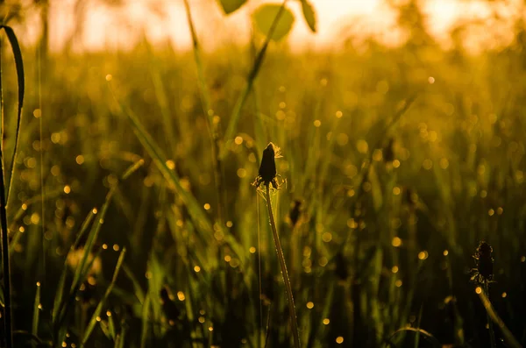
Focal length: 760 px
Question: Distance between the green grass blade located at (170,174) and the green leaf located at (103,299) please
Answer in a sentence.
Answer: The distance from the green grass blade located at (170,174) to the green leaf located at (103,299) is 9.7 cm.

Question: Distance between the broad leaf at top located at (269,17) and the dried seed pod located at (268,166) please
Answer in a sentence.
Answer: The distance from the broad leaf at top located at (269,17) to the dried seed pod located at (268,166) is 13.3 cm.

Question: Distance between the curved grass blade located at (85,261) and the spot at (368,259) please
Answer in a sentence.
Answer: The distance from the curved grass blade located at (85,261) to the spot at (368,259) is 23.0 cm.

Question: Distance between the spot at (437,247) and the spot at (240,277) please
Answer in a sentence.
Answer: The distance from the spot at (437,247) to the spot at (240,277) is 19.6 cm.

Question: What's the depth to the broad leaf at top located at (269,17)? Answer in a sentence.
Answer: The camera is separated from the broad leaf at top located at (269,17) by 46.6 cm.

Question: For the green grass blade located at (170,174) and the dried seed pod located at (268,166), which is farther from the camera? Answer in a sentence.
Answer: In this photo, of the green grass blade located at (170,174) and the dried seed pod located at (268,166), the more distant one is the green grass blade.

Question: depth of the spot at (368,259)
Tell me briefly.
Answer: The spot at (368,259) is at a depth of 58.5 cm.

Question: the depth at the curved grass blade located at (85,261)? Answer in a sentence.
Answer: The camera is separated from the curved grass blade located at (85,261) by 45.1 cm.

